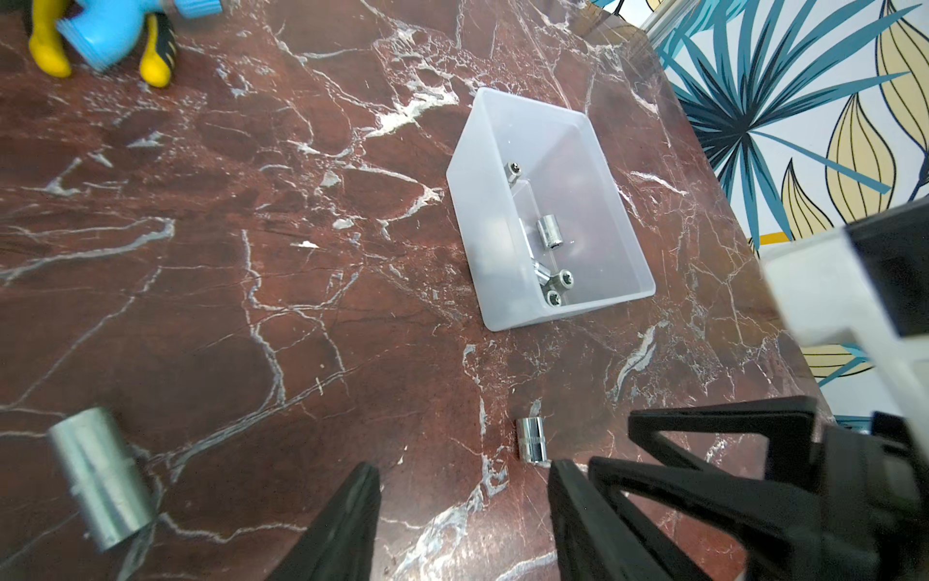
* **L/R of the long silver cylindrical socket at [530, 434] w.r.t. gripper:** right
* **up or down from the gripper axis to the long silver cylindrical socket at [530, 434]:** down
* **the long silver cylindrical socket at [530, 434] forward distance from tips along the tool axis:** 0.086 m
